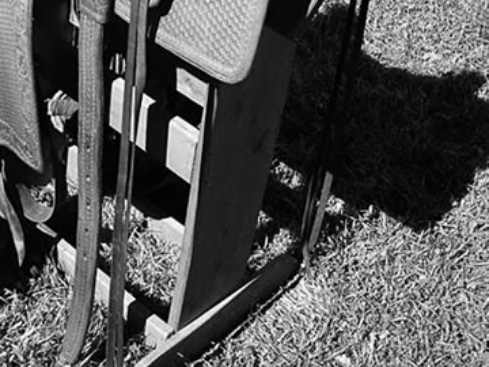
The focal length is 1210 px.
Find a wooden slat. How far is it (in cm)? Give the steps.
Pixel: (231, 178)
Edges: (179, 328), (272, 29)
Size in pixels = sqrt((272 - 179)^2 + (328 - 29)^2) = 313 px
Physical size ≈ 48.3 cm
Depth = focal length * physical size / size in pixels = 1210 * 48.3 / 313 = 186.7 cm
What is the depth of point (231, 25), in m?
1.582
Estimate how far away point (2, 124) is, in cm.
190.8
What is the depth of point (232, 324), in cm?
213.1
